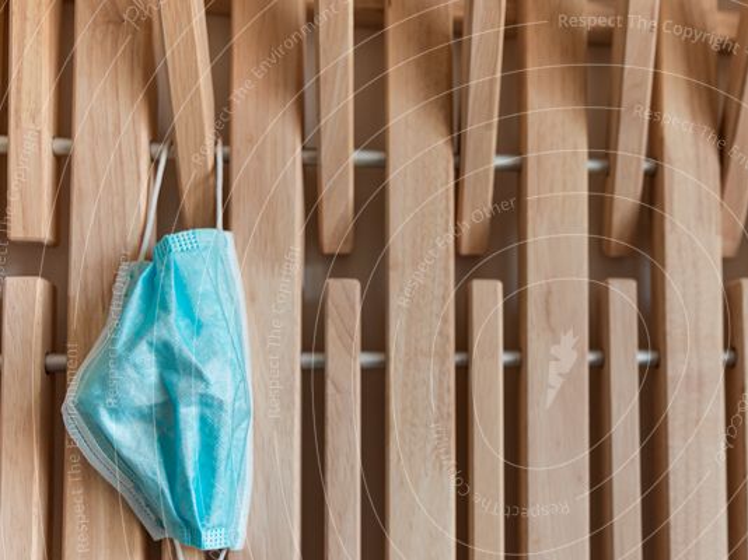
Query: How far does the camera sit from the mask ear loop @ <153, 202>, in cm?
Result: Roughly 88.0 centimetres from the viewpoint.
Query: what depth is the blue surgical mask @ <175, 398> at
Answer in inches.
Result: About 33.5 inches from the camera.
